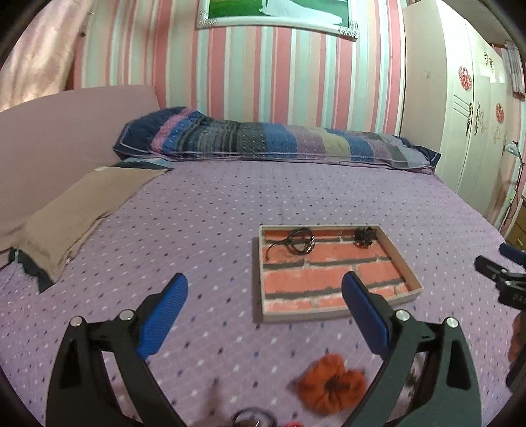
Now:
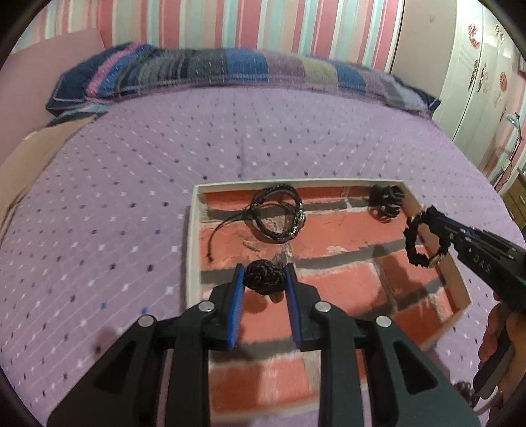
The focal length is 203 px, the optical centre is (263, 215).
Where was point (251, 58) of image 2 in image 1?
[283, 137]
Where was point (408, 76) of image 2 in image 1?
[414, 136]
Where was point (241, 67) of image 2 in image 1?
[276, 145]
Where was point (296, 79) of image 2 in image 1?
[318, 155]
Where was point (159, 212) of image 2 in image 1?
[236, 239]
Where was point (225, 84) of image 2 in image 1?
[265, 159]
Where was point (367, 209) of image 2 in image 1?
[353, 242]
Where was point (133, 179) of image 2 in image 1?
[215, 220]
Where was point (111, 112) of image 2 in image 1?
[177, 169]
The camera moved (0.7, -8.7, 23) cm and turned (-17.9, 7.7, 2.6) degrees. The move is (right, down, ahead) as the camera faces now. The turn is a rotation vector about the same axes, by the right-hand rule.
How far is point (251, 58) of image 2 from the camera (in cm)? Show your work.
Match in image 1: (283, 137)
Lens distortion: too large to triangulate
Depth: about 65.6 cm
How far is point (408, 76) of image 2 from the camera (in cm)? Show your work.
Match in image 1: (414, 136)
Lens distortion: too large to triangulate
Depth: about 96.0 cm
